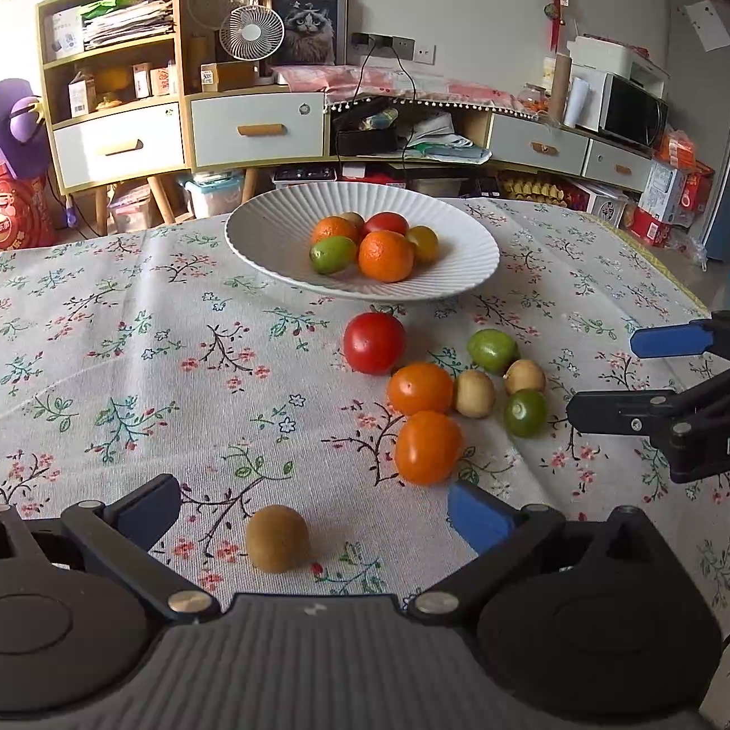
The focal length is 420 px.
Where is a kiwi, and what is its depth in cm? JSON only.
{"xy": [278, 538], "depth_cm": 15.3}
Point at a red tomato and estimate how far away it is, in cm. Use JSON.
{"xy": [373, 343], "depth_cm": 22.9}
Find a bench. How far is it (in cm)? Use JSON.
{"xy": [103, 365], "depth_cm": 24.3}
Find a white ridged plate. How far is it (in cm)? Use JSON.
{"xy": [468, 264], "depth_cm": 28.1}
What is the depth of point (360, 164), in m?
1.112
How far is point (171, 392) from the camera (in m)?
0.228
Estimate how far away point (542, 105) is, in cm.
109.9
